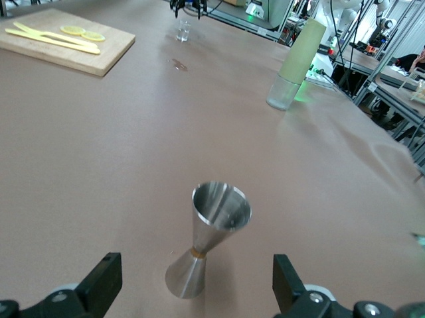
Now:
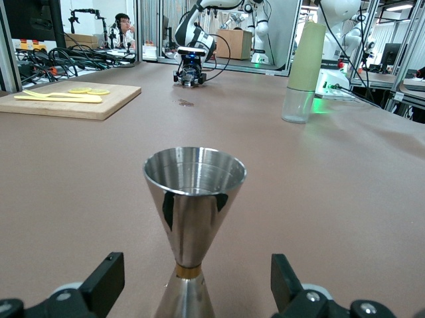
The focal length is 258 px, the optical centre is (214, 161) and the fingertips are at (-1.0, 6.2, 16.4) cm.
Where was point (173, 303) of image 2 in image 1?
[183, 270]
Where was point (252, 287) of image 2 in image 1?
[228, 259]
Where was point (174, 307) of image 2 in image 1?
[184, 272]
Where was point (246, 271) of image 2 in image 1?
[226, 247]
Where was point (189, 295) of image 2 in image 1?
[196, 267]
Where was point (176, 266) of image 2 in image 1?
[192, 249]
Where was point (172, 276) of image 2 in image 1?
[187, 253]
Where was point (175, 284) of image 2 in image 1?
[188, 258]
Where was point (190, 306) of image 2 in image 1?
[194, 274]
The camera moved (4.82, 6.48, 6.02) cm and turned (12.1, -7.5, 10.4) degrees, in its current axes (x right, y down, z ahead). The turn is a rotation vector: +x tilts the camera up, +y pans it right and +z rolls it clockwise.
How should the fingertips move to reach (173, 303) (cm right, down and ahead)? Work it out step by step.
Same point in image 1: (183, 270)
Lens distortion: small
Corrected for the turn = (183, 270) rotated by (-12.1, 7.5, -10.4) degrees = (243, 342)
Disparity in x = 243 − 173 = 70 px
Pixels from centre = 243 − 214 = 29 px
Depth = (focal length × move right − pixels from centre × move ahead) ÷ disparity = (258 × 4.82 − 29 × 6.02) ÷ 70 = (1243.56 − 174.58) ÷ 70 = 1068.98 ÷ 70 = 15.3 cm
Right of the camera = (x − centre x) × depth ÷ focal length = (173 − 214) × 15.3 ÷ 258 = -2.4 cm
Down from the camera = (y − centre y) × depth ÷ focal length = (303 − 161) × 15.3 ÷ 258 = 8.4 cm
From the fingertips = (right, down, depth) − fingertips = (-2.4, 8.4, 15.3) − (-1.0, 6.2, 16.4) = (-1.4, 2.2, -1.1) cm
Between the fingers? no
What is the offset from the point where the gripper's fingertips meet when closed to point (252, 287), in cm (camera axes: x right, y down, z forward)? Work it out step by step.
Same point in image 1: (228, 259)
Lens distortion: small
Corrected for the turn = (228, 259) rotated by (-12.1, 7.5, -10.4) degrees = (291, 323)
Disparity in x = 291 − 252 = 39 px
Pixels from centre = 291 − 214 = 77 px
Depth = (focal length × move right − pixels from centre × move ahead) ÷ disparity = (258 × 4.82 − 77 × 6.02) ÷ 39 = (1243.56 − 463.54) ÷ 39 = 780.02 ÷ 39 = 20.0 cm
Right of the camera = (x − centre x) × depth ÷ focal length = (252 − 214) × 20.0 ÷ 258 = 2.9 cm
Down from the camera = (y − centre y) × depth ÷ focal length = (287 − 161) × 20.0 ÷ 258 = 9.8 cm
From the fingertips = (right, down, depth) − fingertips = (2.9, 9.8, 20.0) − (-1.0, 6.2, 16.4) = (3.9, 3.6, 3.6) cm
Between the fingers? no
